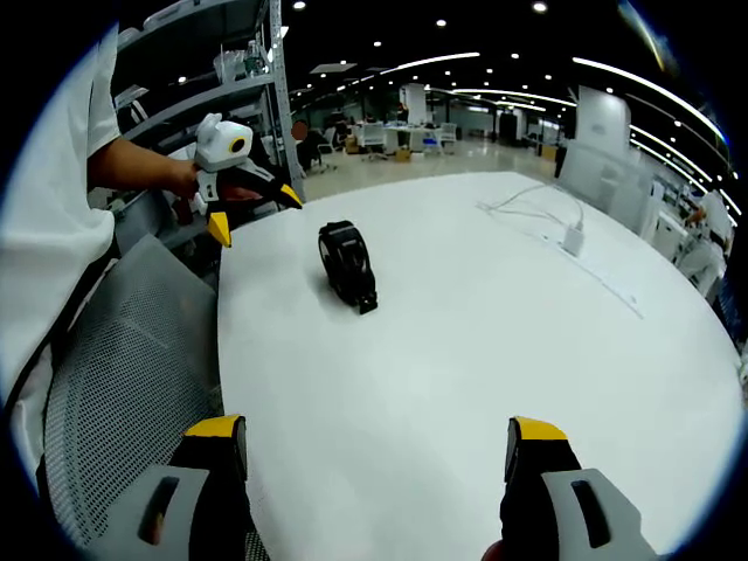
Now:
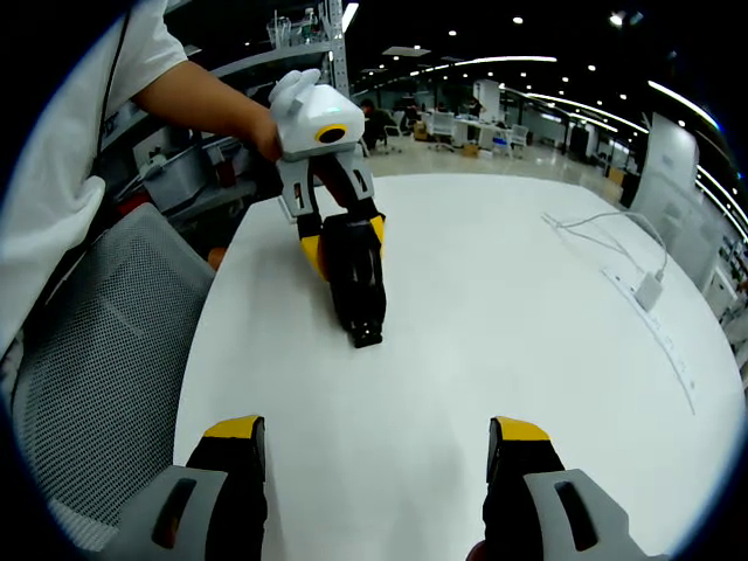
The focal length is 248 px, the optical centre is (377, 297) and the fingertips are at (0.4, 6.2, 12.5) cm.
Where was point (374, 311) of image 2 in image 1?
[369, 287]
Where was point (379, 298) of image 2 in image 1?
[370, 278]
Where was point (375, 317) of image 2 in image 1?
[370, 290]
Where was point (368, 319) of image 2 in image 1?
[365, 293]
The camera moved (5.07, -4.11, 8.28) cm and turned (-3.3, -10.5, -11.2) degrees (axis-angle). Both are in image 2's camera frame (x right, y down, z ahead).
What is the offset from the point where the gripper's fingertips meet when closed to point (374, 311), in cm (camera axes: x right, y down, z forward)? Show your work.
Same point in image 1: (369, 287)
Lens distortion: small
Corrected for the turn = (369, 287) rotated by (3.3, 10.5, 11.2) degrees = (418, 276)
Shift in x = 418 - 374 = 44 px
Pixels from centre = 418 - 377 = 41 px
Depth = (focal length * move right - pixels from centre * move ahead) / shift = (248 * 5.07 - 41 * 8.28) / 44 = (1257.36 - 339.48) / 44 = 917.88 / 44 = 20.9 cm
Right of the camera = (x - centre x) * depth / focal length = (374 - 377) * 20.9 / 248 = -0.3 cm
Down from the camera = (y - centre y) * depth / focal length = (311 - 297) * 20.9 / 248 = 1.2 cm
Offset = (right, down, depth) - fingertips = (-0.3, 1.2, 20.9) - (0.4, 6.2, 12.5) = (-0.7, -5.0, 8.4) cm
Would the fingertips close on that exact spot? no
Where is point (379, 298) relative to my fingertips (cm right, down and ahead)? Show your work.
Same point in image 1: (370, 278)
Lens distortion: small
Corrected for the turn = (370, 278) rotated by (3.3, 10.5, 11.2) degrees = (421, 267)
Shift in x = 421 - 379 = 42 px
Pixels from centre = 421 - 377 = 44 px
Depth = (focal length * move right - pixels from centre * move ahead) / shift = (248 * 5.07 - 44 * 8.28) / 42 = (1257.36 - 364.32) / 42 = 893.04 / 42 = 21.3 cm
Right of the camera = (x - centre x) * depth / focal length = (379 - 377) * 21.3 / 248 = 0.2 cm
Down from the camera = (y - centre y) * depth / focal length = (298 - 297) * 21.3 / 248 = 0.1 cm
Offset = (right, down, depth) - fingertips = (0.2, 0.1, 21.3) - (0.4, 6.2, 12.5) = (-0.2, -6.1, 8.8) cm
Would the fingertips close on that exact spot? no
